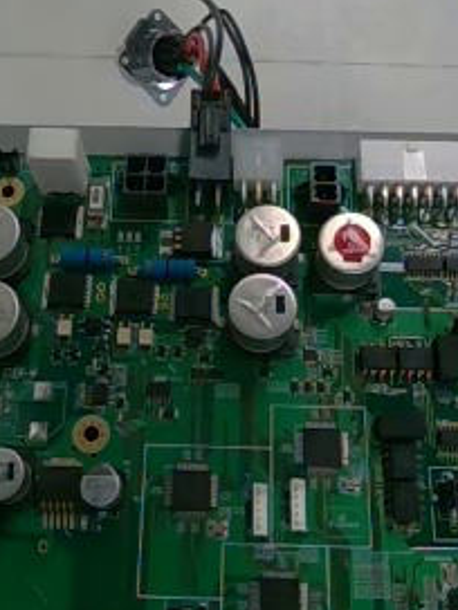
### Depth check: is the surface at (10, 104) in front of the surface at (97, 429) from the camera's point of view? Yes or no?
no

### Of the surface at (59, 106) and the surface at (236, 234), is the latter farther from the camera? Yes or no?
no

